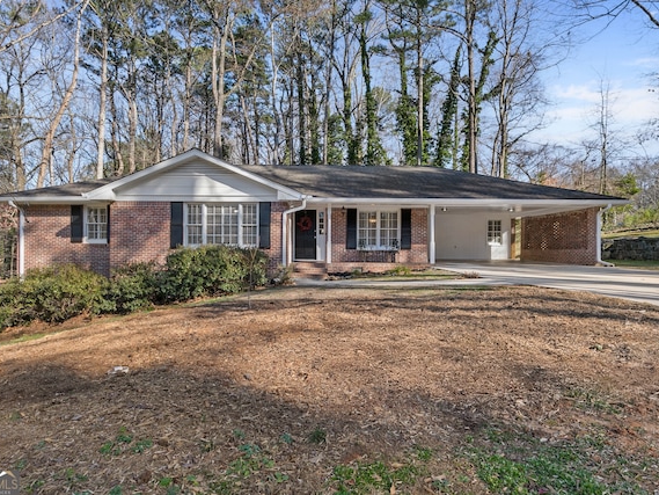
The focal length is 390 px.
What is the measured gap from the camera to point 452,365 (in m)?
4.18

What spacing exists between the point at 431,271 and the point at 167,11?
2150cm

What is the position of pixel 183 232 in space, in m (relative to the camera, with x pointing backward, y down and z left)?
(-11.78, -0.46, 4.46)

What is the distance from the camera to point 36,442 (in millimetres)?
2769

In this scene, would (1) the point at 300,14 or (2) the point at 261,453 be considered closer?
(2) the point at 261,453

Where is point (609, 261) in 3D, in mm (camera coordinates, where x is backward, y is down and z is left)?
(-17133, 588, -11926)

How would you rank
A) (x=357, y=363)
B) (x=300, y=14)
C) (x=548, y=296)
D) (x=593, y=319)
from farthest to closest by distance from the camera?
1. (x=300, y=14)
2. (x=548, y=296)
3. (x=593, y=319)
4. (x=357, y=363)

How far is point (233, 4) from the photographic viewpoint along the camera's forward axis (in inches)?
783

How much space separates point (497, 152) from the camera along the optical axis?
28.0 meters

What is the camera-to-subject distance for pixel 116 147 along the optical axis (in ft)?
80.2

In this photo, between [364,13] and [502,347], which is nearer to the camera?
[502,347]

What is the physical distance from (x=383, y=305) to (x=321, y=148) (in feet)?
72.9

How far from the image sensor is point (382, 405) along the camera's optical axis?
3.36 meters

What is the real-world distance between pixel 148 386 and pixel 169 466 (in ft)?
4.75

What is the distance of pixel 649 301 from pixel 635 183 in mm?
32972

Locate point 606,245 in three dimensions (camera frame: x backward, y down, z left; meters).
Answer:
(-18.94, -0.11, -13.02)

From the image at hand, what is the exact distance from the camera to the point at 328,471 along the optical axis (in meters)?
2.51

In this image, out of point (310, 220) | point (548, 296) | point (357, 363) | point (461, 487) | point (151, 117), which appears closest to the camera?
point (461, 487)

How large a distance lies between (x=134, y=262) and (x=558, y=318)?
10.6 meters

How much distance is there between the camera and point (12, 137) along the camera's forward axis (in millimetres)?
22781

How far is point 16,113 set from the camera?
21.3 m

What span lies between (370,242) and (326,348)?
9.25 meters

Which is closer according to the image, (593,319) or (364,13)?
(593,319)
